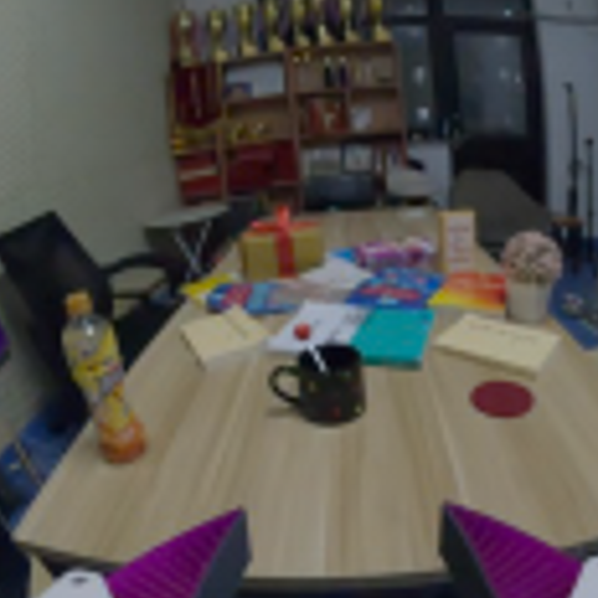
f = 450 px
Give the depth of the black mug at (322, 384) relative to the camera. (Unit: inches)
21.8 inches
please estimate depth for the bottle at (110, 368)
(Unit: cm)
49.1 centimeters
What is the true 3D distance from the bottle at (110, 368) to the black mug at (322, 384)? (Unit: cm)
25.8 centimeters
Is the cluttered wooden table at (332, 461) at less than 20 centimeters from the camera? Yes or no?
no
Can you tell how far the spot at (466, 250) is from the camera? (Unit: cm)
105.2 centimeters
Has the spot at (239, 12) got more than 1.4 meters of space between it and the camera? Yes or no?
yes
